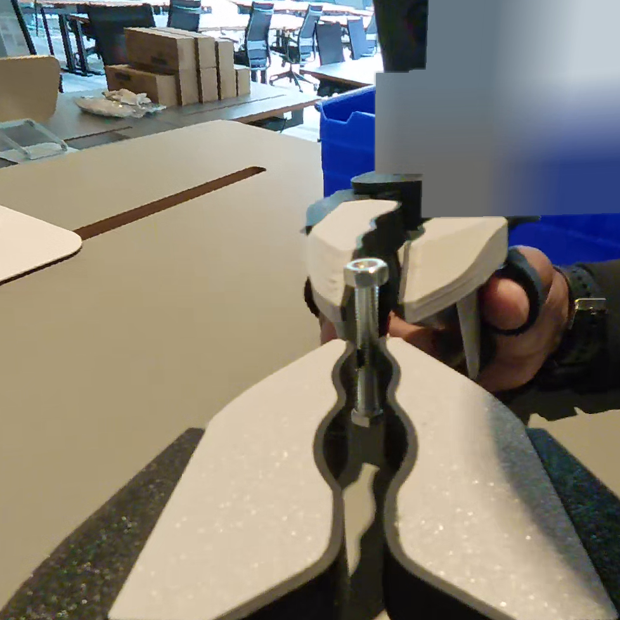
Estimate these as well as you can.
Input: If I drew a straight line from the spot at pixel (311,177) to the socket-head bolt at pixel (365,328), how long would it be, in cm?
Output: 50.7 cm.
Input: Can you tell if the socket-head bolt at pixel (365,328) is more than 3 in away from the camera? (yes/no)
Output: Yes.
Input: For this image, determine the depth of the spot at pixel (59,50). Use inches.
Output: 219.7 in.
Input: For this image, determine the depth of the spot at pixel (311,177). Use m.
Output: 0.617 m.
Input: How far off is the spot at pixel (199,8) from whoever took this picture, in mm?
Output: 5334 mm.
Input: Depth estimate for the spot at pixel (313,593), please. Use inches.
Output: 2.5 in.
